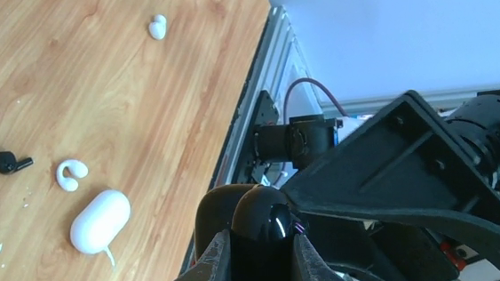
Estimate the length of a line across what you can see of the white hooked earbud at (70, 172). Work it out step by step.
Actual span ≈ 2.7 cm
Edges: (60, 187), (79, 161)
Apparent span = sqrt((79 - 60)^2 + (187 - 161)^2) = 32 px
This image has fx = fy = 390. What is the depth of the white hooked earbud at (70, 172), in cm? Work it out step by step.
Distance = focal length * actual span / apparent span = 390 * 2.7 / 32 = 32.9 cm
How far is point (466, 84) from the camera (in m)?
0.840
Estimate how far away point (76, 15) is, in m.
0.348
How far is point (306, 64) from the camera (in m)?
0.887
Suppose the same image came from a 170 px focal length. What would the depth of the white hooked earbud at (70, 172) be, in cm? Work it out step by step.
Distance = focal length * actual span / apparent span = 170 * 2.7 / 32 = 14.3 cm
